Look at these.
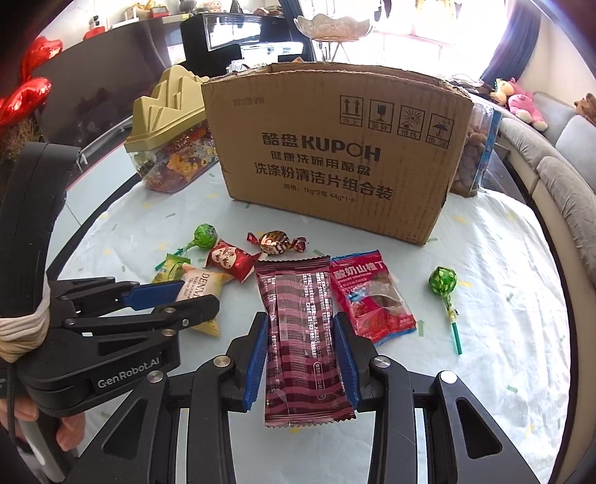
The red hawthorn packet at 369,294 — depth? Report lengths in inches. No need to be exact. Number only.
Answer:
7
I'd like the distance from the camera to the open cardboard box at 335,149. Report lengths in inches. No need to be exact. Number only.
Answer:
7
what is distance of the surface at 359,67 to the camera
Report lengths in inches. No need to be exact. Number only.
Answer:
8
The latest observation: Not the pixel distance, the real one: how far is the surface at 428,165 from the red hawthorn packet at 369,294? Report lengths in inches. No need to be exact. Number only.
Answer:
4
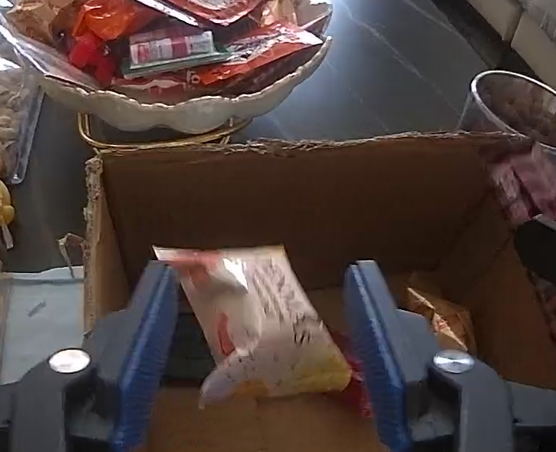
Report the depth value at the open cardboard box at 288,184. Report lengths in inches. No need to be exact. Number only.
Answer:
9
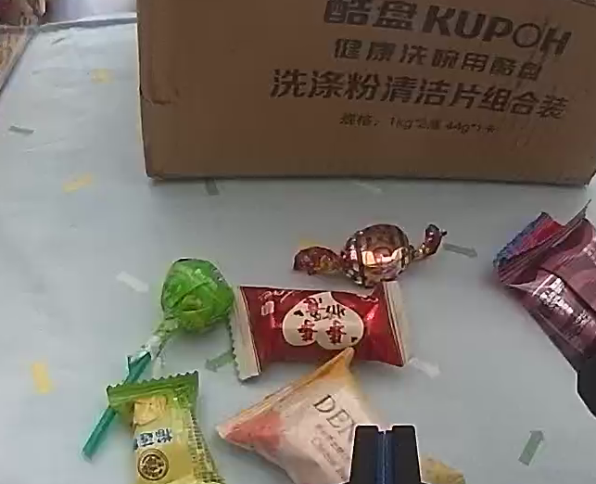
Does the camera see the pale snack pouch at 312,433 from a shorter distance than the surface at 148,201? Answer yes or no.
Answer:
Yes
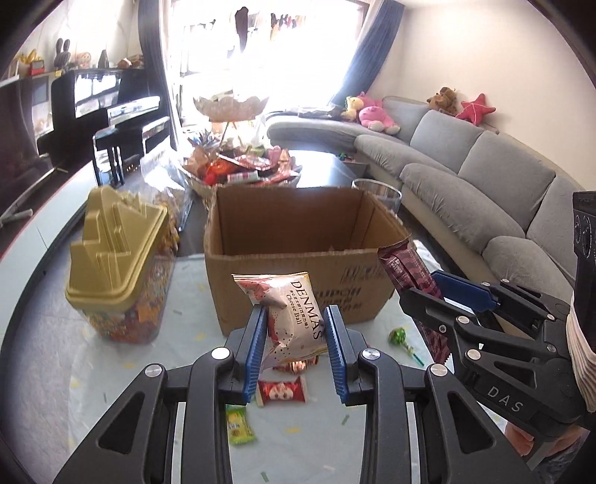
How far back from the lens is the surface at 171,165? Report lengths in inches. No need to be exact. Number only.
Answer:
19
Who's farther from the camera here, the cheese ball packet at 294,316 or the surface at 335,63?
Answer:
surface at 335,63
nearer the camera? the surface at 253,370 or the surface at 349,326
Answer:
surface at 253,370
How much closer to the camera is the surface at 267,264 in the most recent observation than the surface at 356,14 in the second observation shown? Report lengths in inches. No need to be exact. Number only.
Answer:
16
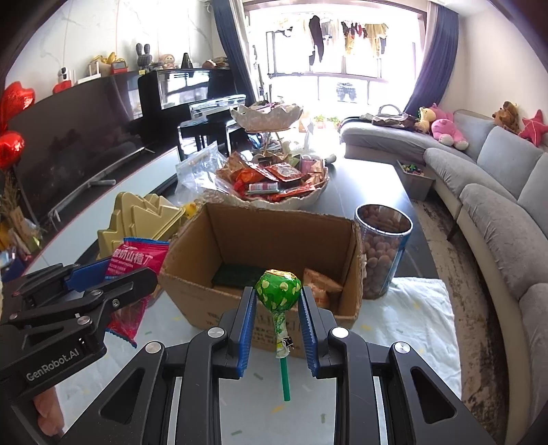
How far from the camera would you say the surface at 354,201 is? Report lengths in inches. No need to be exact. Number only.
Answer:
24
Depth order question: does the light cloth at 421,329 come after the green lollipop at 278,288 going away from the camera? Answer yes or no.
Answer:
Yes
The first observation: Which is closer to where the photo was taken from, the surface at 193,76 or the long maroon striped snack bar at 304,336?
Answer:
long maroon striped snack bar at 304,336
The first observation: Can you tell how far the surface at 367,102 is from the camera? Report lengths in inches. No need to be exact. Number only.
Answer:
5
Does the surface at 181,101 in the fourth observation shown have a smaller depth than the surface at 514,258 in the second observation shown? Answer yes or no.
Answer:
No
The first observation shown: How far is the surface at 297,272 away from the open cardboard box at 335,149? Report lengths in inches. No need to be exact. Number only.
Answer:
4
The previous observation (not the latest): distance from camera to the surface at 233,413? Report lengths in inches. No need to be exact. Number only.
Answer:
8
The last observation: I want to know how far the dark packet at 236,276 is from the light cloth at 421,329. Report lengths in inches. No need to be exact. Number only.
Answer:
14
